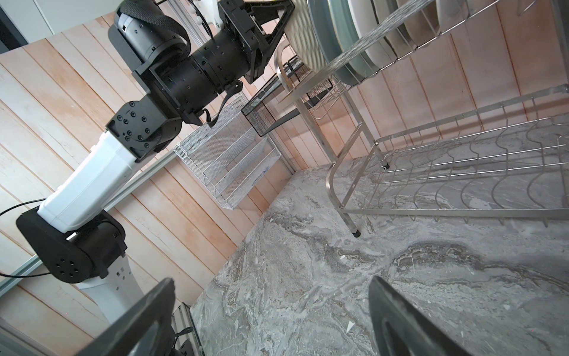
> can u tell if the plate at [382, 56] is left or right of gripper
right
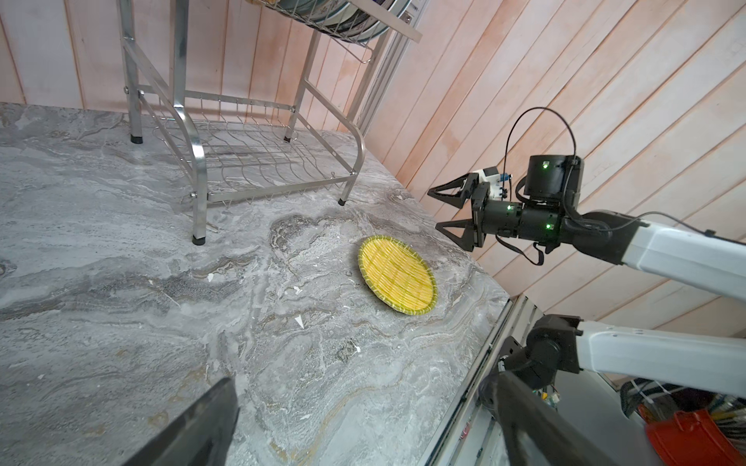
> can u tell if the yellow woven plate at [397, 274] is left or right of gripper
right
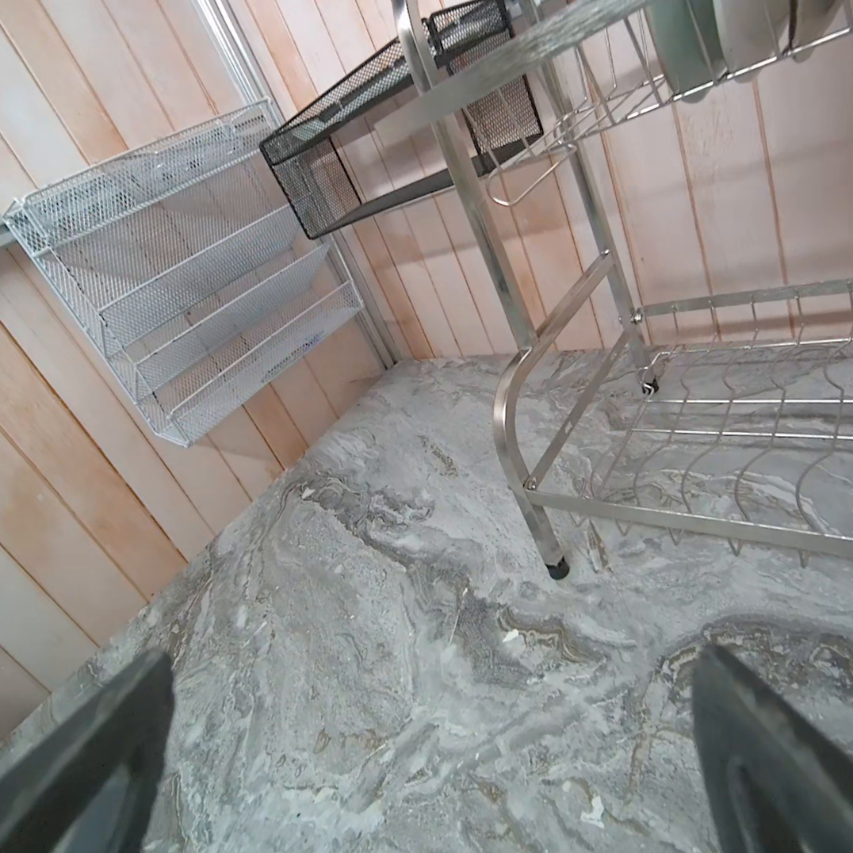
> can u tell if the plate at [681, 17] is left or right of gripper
right
